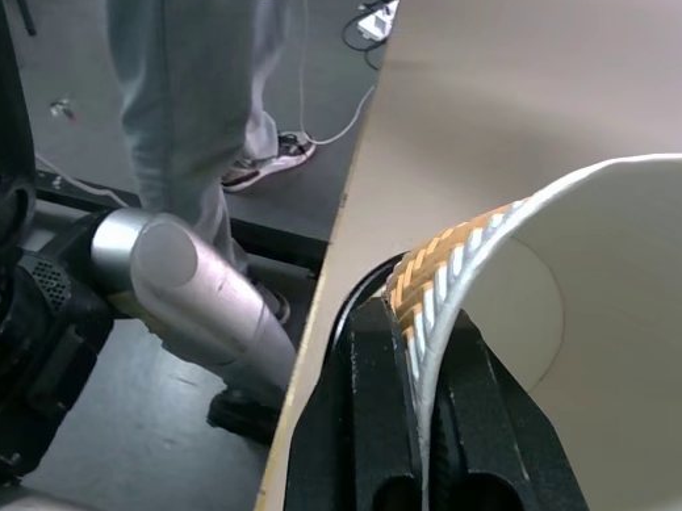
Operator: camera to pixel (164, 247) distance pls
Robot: 0.433 m.
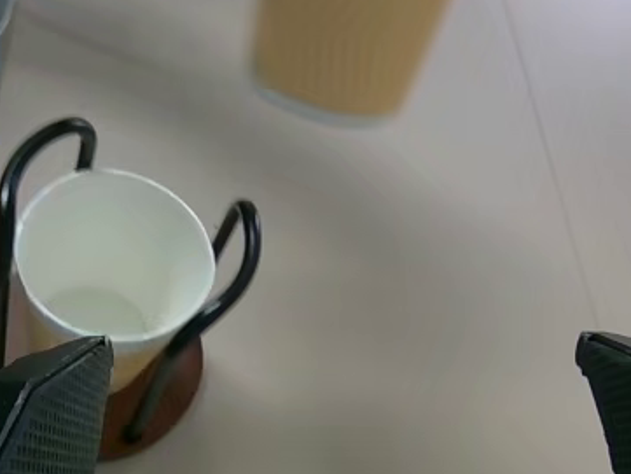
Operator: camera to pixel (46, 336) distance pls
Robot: 0.230 m.
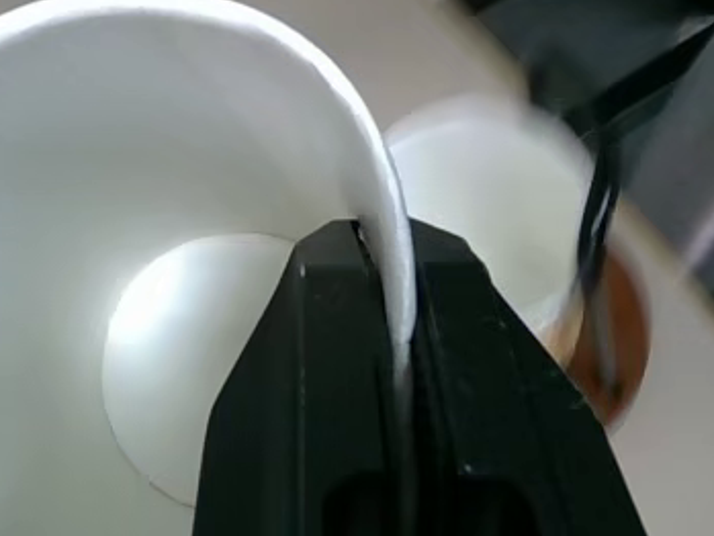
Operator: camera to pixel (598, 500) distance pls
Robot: 0.063 m.
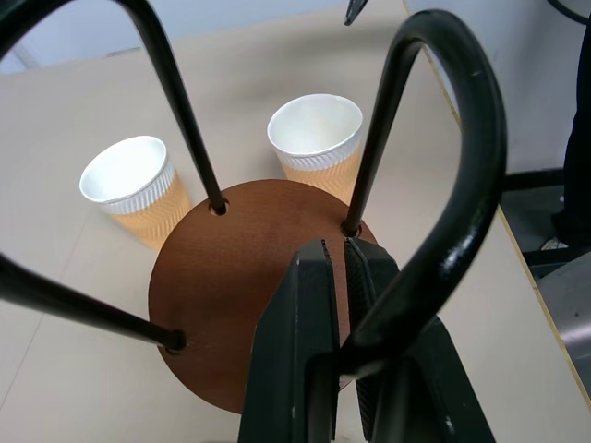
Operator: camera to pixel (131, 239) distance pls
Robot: 0.354 m.
